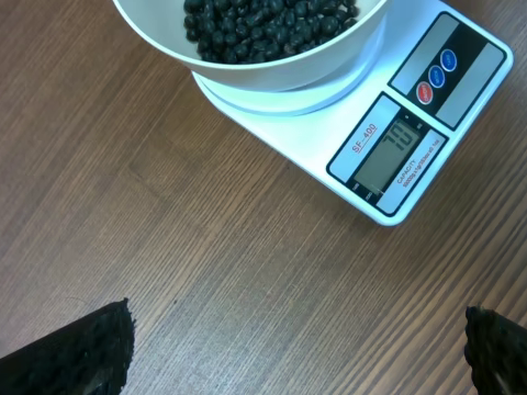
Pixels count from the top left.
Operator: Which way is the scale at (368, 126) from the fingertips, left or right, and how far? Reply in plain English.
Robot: About 4.1cm to the right.
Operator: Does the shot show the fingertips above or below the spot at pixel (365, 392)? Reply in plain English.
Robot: The fingertips appear above the spot at pixel (365, 392) in the shot.
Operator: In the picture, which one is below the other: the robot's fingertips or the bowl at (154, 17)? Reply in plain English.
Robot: In the picture, the robot's fingertips are below the bowl at (154, 17).
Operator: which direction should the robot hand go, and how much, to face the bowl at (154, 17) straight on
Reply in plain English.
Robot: Approximately 8.8cm to the left and 7.7cm up.
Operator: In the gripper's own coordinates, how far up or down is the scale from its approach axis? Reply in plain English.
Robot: 1.0cm up in the wrist view.
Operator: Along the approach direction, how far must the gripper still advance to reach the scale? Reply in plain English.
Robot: Approximately 16.6cm.
